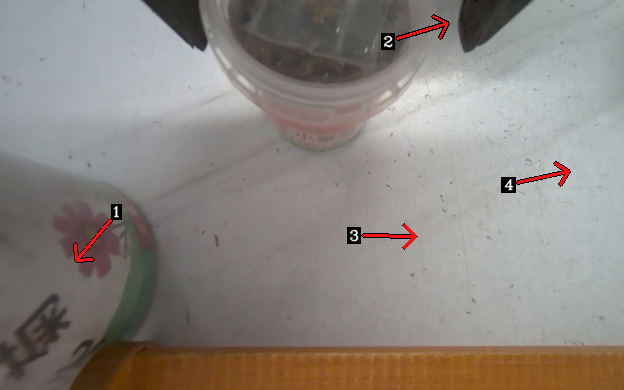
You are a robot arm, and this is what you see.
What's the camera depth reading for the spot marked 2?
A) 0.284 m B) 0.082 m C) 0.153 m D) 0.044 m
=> C
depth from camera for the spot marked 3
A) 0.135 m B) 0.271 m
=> A
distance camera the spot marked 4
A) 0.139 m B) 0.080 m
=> A
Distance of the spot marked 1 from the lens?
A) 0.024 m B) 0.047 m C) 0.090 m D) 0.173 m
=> C
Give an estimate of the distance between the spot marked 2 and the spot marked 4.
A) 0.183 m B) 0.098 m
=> B
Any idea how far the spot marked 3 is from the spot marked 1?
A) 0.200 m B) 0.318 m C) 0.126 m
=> C
